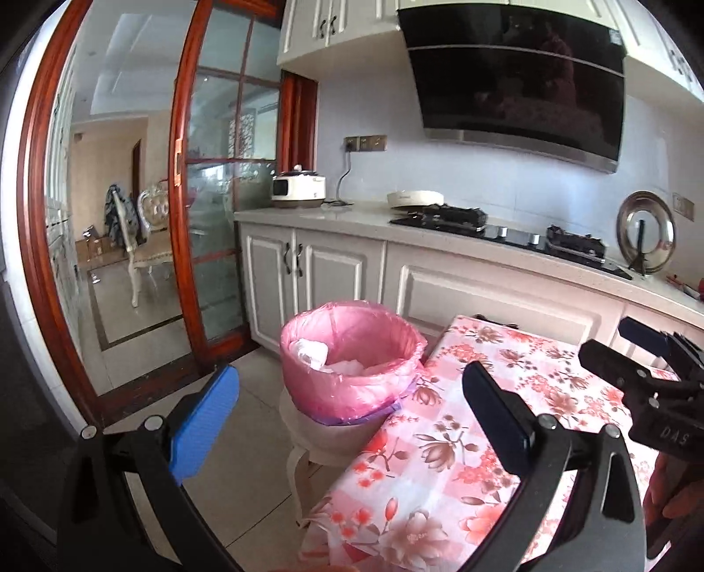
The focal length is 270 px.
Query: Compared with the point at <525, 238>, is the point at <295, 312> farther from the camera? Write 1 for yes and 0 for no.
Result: 1
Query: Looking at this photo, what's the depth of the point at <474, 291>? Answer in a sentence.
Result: It's 69.3 centimetres away.
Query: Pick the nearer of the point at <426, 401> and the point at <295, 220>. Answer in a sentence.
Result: The point at <426, 401> is closer to the camera.
